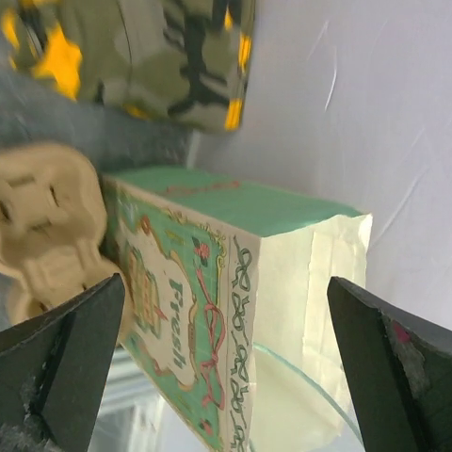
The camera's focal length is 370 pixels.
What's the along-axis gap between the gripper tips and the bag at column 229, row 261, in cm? 5.5
